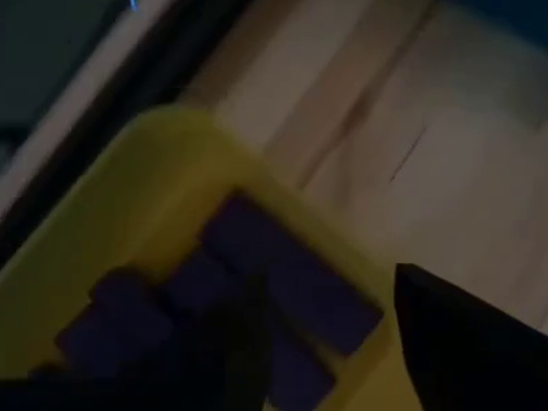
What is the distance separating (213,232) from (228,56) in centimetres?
7.4

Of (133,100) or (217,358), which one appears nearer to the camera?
(217,358)

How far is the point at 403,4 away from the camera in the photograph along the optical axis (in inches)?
7.22

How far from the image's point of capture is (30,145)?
0.181 meters

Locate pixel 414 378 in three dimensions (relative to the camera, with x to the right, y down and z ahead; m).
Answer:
(0.030, 0.037, 0.092)

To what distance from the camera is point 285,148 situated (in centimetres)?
18.3

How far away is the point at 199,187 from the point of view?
0.600ft

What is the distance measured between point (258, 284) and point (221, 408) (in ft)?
0.115

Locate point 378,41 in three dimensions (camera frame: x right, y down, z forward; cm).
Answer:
(4.4, -6.8, 18.3)

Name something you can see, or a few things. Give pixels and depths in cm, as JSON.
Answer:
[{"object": "purple blocks", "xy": [289, 289], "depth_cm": 15.8}, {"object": "yellow bin", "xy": [99, 217], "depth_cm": 17.5}]

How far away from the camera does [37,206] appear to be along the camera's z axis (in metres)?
0.179

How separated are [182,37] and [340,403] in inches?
6.11

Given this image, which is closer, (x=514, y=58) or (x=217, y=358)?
(x=217, y=358)

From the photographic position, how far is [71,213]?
0.166 metres

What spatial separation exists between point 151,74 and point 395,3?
0.342 feet

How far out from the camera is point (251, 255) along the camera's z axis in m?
0.163

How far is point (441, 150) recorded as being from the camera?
18.0 centimetres
